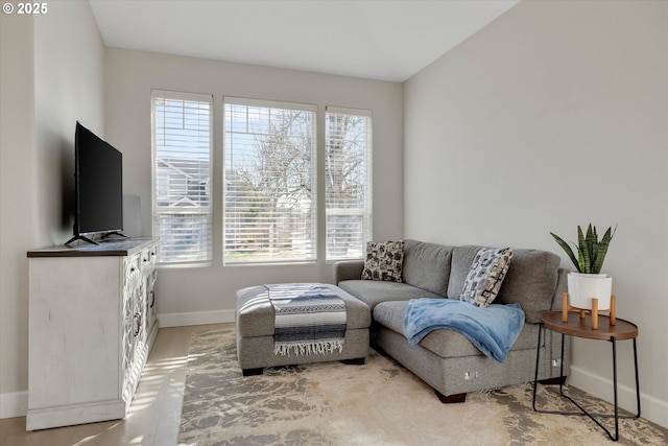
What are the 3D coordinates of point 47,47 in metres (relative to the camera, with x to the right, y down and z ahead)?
(-1.72, -1.05, 2.35)

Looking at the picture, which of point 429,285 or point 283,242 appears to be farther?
point 283,242

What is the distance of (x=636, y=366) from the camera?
2002 mm

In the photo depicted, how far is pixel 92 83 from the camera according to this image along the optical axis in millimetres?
3381

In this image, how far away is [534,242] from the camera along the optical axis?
2.91 metres

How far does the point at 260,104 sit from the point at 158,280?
7.03 feet

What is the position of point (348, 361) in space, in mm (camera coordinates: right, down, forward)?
(106, 1042, 2932)

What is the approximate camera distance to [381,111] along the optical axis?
15.6ft

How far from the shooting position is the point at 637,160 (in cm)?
223

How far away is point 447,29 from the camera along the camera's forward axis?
3623 millimetres

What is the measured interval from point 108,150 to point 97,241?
701 mm

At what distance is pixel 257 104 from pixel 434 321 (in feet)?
10.1

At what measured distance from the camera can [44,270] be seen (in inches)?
80.7

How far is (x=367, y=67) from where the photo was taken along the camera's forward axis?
4.43 meters

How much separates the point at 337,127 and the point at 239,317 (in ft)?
8.82

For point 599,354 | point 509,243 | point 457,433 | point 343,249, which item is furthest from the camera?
point 343,249

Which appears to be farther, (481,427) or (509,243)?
(509,243)

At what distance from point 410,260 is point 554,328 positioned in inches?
75.2

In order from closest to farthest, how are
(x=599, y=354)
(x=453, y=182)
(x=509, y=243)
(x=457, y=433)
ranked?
1. (x=457, y=433)
2. (x=599, y=354)
3. (x=509, y=243)
4. (x=453, y=182)

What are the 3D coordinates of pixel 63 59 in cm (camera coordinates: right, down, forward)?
(-182, -110, 263)

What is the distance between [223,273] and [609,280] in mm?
3374

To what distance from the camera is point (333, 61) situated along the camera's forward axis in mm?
4262

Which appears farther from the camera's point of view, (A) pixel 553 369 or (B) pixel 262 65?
(B) pixel 262 65
